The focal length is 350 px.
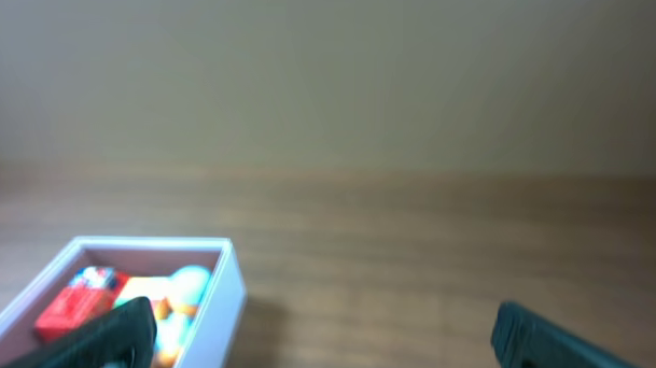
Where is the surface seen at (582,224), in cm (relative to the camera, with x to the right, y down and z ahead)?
(37.7, 6.0, 51.0)

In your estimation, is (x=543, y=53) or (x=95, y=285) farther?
(x=543, y=53)

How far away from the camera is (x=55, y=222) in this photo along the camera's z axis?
58.2cm

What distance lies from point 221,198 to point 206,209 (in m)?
0.035

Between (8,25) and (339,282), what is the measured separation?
2.345 ft

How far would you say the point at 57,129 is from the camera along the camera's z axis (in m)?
0.724

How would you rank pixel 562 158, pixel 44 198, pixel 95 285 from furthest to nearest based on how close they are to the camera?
pixel 44 198, pixel 562 158, pixel 95 285

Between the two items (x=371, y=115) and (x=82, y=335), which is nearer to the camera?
(x=82, y=335)

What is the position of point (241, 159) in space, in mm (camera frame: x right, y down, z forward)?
(-172, -49, 701)

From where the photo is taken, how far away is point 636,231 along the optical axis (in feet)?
1.611

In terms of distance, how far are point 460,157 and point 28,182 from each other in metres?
0.845

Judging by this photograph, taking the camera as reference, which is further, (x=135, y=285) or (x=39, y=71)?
(x=39, y=71)

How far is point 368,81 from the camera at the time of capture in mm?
575

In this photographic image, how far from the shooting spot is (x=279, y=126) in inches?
25.47

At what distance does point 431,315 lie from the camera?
396 mm

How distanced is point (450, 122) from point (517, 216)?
187mm

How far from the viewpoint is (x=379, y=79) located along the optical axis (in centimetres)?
57.1

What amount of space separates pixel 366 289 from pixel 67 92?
0.670 metres

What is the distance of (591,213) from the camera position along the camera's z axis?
20.74 inches

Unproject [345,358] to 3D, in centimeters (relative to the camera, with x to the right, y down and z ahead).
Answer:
(1.8, 18.2, 36.1)

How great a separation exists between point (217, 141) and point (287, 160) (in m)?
0.142

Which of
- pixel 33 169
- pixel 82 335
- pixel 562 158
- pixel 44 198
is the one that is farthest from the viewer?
pixel 33 169

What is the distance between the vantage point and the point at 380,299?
0.420 m
